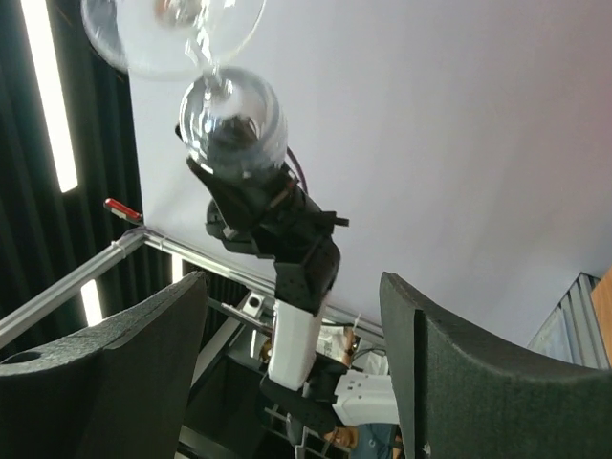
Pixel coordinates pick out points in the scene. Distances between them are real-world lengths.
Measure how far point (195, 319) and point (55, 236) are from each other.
approx 8.4 ft
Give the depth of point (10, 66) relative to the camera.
5.7 ft from the camera.
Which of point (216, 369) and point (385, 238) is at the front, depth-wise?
Point (385, 238) is in front.
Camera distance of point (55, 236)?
I'd say 7.5 ft.
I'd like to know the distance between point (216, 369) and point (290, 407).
Roughly 14.7 ft in a straight line.
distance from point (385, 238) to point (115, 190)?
Just about 7.4 ft.
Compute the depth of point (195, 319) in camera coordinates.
0.4 ft from the camera.
